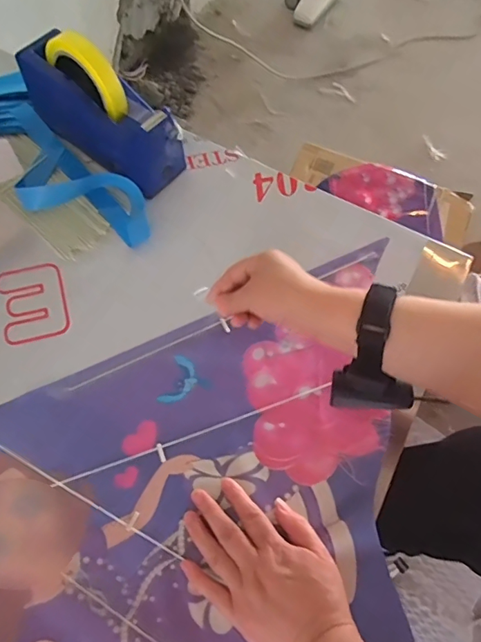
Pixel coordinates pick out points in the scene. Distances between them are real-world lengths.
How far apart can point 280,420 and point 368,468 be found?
95 millimetres

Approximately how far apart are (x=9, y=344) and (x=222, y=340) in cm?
22.5

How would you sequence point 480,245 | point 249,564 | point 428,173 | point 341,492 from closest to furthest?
1. point 249,564
2. point 341,492
3. point 480,245
4. point 428,173

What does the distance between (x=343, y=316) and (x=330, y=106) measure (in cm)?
103.4

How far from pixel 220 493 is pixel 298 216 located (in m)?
0.336

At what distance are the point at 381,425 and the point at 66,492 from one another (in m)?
0.309

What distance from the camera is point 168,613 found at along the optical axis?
0.402 metres

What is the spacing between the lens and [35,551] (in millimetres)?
423

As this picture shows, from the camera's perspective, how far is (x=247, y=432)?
0.472 metres

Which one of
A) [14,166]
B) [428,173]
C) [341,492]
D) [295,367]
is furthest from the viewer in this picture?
[428,173]

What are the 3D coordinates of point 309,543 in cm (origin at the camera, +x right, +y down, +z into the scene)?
(5.9, 19.2, 40.9)

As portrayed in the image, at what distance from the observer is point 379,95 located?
127.1 centimetres

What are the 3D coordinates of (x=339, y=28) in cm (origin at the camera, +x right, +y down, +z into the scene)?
(28.7, -84.6, 137.0)

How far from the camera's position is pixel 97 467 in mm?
450

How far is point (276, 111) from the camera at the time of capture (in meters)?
1.253

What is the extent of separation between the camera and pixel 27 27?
34.09 inches

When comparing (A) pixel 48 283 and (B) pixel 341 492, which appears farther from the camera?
(A) pixel 48 283

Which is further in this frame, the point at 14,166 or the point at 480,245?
the point at 480,245

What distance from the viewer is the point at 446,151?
120.0 cm

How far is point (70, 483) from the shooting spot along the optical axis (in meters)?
0.444

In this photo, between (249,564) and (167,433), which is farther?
(167,433)

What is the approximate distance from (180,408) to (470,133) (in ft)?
3.747

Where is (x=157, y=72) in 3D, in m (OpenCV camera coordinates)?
(-0.230, -0.691, 1.323)
